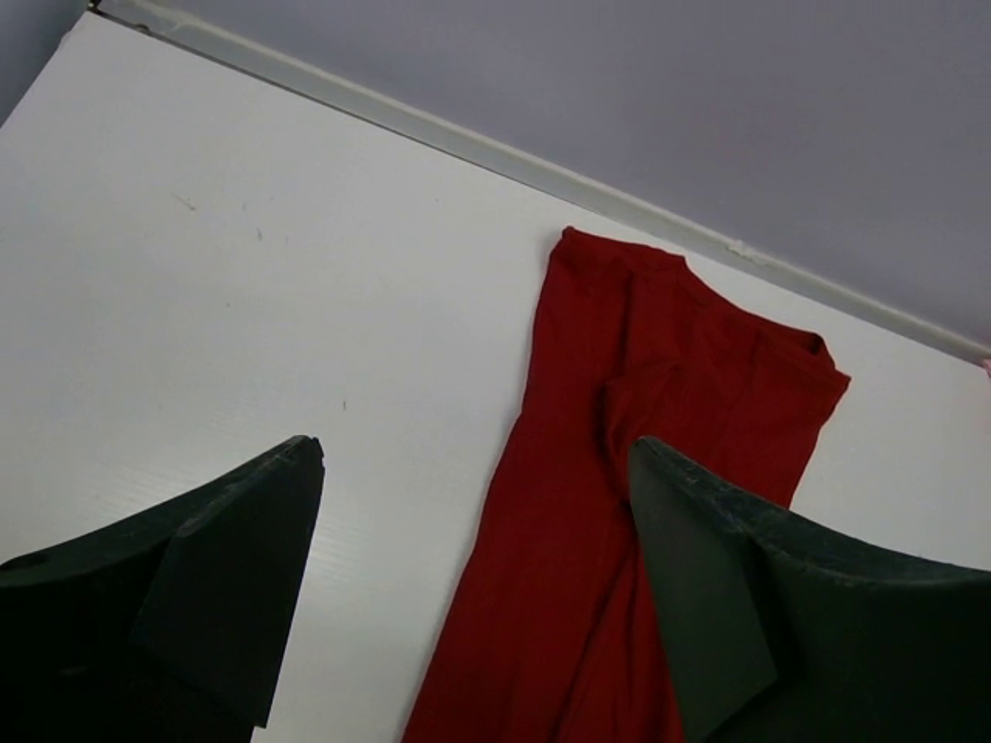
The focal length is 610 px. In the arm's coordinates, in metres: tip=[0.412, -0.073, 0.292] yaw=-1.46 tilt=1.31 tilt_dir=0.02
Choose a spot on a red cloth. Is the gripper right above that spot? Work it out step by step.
Red cloth: pixel (548, 653)
Going straight down, the gripper lands at: (359, 566)
Error right in the picture ≈ 0.128 m
Error up in the picture ≈ -0.052 m
Picture right, in the arm's axes = (cos(yaw), sin(yaw)) = (cos(-1.46), sin(-1.46)) = (0.111, -0.994)
Picture up, in the arm's axes = (-sin(yaw), cos(yaw)) = (0.994, 0.111)
Move = error right × picture right + error up × picture up = 0.128 × (0.111, -0.994) + (-0.052) × (0.994, 0.111) = (-0.037, -0.133) m
Target = tip + move = (0.412, -0.073) + (-0.037, -0.133) = (0.375, -0.206) m
Distance to move = √((-0.037)² + (-0.133)²) = 0.138 m
Lined up (within 0.02 m)? 0.138 ≥ 0.02, so no
